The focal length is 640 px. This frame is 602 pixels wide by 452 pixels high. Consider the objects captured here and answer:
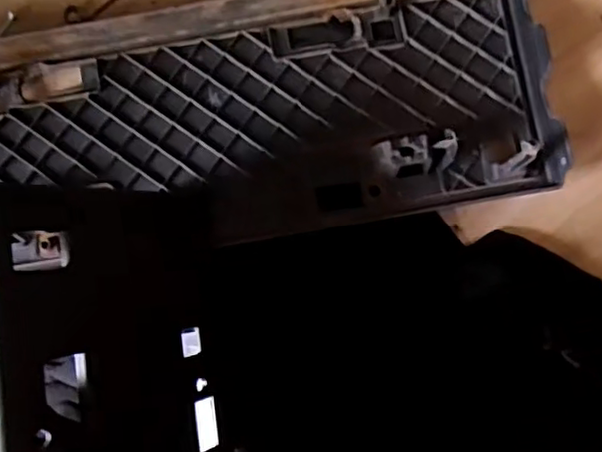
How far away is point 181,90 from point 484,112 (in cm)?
20.5

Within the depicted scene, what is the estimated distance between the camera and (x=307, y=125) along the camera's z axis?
1.432 feet

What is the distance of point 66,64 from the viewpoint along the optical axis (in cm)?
44.2

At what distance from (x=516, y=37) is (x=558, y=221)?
0.129 metres

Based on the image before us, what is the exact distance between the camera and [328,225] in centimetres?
43.3

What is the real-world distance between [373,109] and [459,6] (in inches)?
3.65

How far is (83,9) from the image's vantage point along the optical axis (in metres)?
0.451

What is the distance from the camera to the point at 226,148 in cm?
42.9

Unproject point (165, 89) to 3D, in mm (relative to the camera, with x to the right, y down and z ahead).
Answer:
(-93, -94, 436)

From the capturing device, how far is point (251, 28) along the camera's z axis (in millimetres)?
445

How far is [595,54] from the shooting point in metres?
0.470

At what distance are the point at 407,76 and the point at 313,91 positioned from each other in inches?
2.51

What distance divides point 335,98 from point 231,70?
0.075m

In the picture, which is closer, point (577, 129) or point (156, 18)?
point (156, 18)

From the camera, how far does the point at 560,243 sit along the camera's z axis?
46.0 centimetres

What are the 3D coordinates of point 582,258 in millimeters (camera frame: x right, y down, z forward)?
(195, 23, 462)

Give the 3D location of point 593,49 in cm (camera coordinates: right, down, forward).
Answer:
(20.4, -12.4, 47.0)

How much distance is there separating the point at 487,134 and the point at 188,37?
21.3 cm

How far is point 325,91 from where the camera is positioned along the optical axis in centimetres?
43.9

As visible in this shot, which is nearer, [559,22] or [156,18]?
[156,18]
